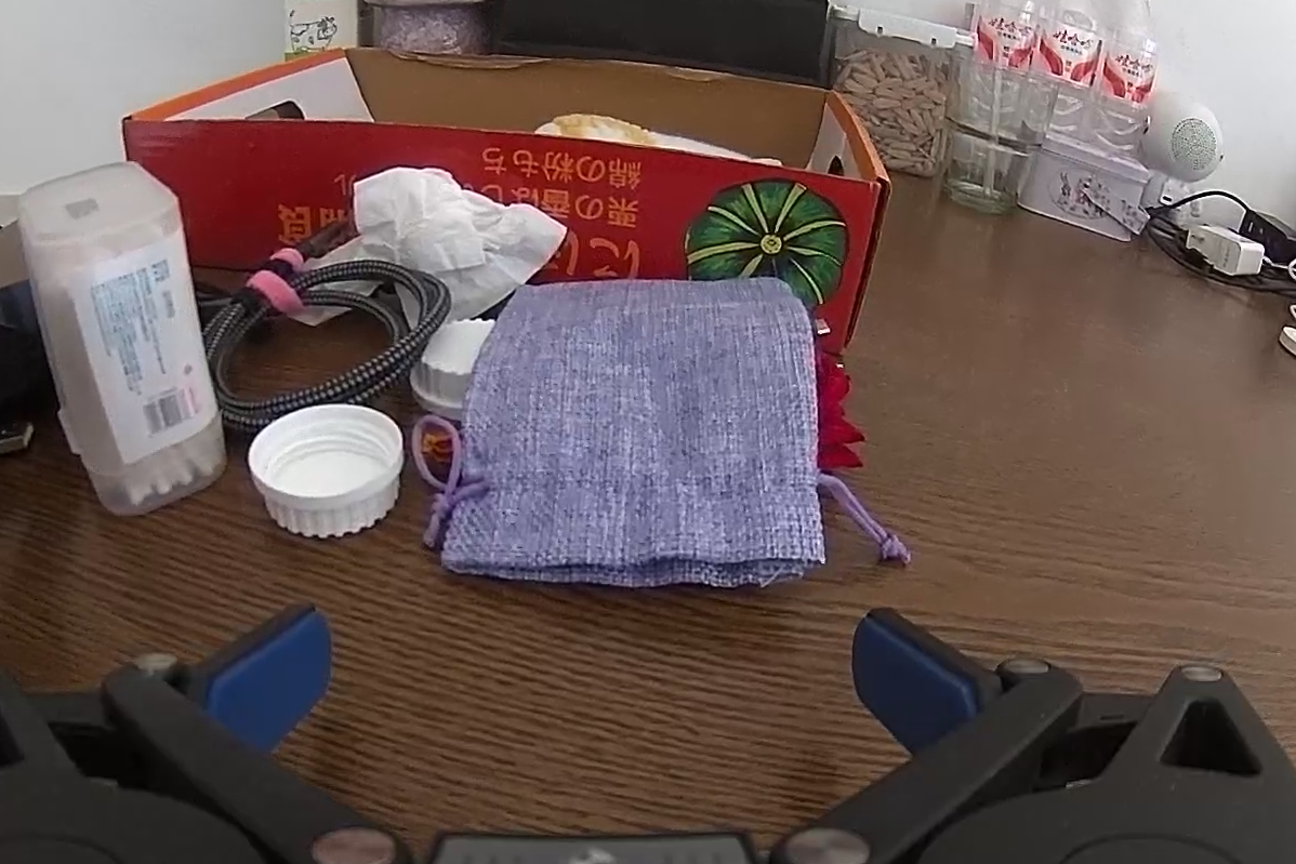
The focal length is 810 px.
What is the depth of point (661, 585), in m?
0.192
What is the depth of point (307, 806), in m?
0.061
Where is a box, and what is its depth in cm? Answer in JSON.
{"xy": [265, 153], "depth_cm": 29.8}
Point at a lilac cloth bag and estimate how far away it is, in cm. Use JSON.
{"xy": [637, 430], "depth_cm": 20.8}
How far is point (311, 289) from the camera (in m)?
0.283
